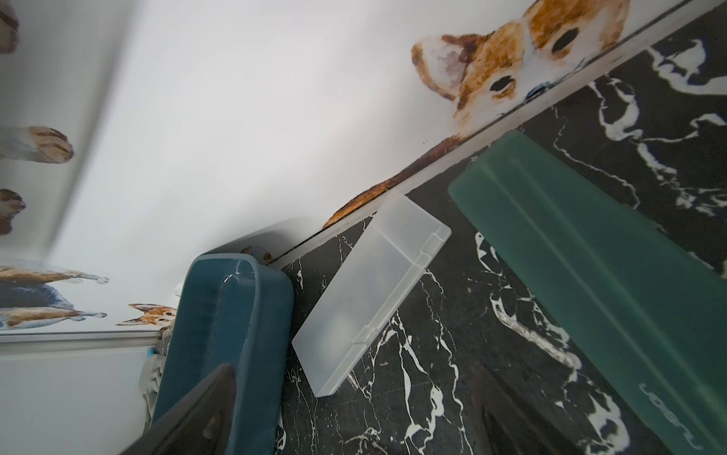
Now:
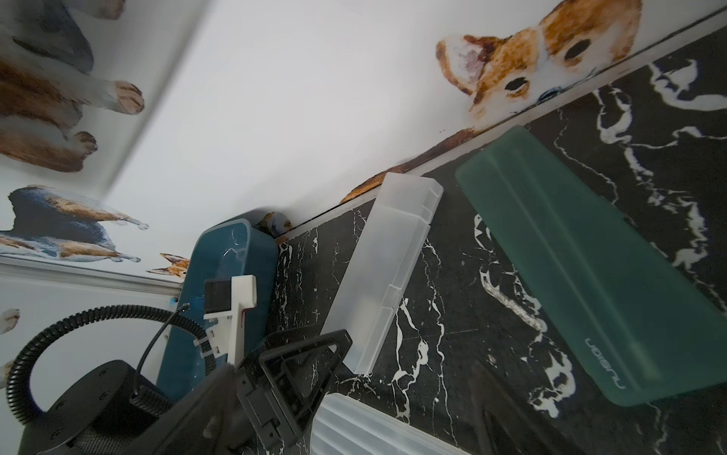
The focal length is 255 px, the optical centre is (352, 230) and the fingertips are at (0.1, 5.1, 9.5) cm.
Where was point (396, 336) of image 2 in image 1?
[403, 382]
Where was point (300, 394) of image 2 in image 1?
out of view
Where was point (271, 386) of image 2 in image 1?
out of view
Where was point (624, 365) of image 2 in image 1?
[696, 417]
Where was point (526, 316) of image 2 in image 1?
[553, 350]
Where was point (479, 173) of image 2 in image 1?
[475, 186]
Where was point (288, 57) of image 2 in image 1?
[240, 77]
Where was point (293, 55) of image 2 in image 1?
[246, 74]
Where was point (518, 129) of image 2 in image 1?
[512, 133]
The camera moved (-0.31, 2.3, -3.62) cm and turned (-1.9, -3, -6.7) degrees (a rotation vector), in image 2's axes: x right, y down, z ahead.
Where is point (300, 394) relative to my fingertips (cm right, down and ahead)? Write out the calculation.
In image 1: out of view, so can't triangulate
Estimated depth ≈ 19.4 cm
Right of the camera ≈ -4.0 cm
Down from the camera ≈ 11.7 cm
Offset = (right, down, depth) - fingertips = (-4.0, 11.7, 19.4) - (0.1, 5.1, 9.5) = (-4.1, 6.6, 9.9) cm
If I closed now, would that point be between the fingertips? no
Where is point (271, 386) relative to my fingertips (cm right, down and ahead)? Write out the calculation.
In image 1: out of view, so can't triangulate
Estimated depth ≈ 18.9 cm
Right of the camera ≈ -6.0 cm
Down from the camera ≈ 10.8 cm
Offset = (right, down, depth) - fingertips = (-6.0, 10.8, 18.9) - (0.1, 5.1, 9.5) = (-6.1, 5.7, 9.4) cm
If I closed now, would that point be between the fingertips? no
